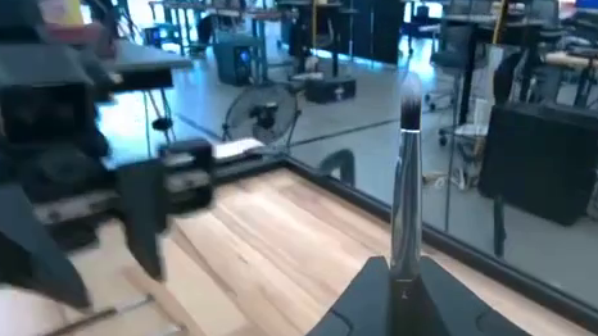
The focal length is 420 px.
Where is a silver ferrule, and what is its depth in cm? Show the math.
Position in the image: (407, 221)
Endpoints: (405, 280), (408, 131)
Size in pixels = √((408 - 405)² + (280 - 131)²) = 149 px
Real size ≈ 3.3 cm
Distance from the camera = focal length · real size / size in pixels = 420 · 3.3 / 149 = 9.3 cm
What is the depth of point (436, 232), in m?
0.560
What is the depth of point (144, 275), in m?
0.477
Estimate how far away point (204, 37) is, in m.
4.746
